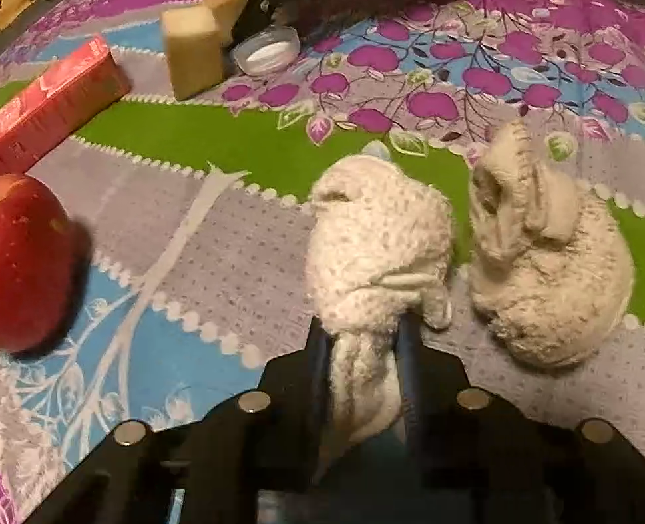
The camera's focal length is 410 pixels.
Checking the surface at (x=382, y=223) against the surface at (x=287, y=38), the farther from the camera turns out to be the surface at (x=287, y=38).
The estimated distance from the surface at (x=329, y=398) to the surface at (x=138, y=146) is 178 millimeters.
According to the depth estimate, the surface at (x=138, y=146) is 203 millimeters from the camera.
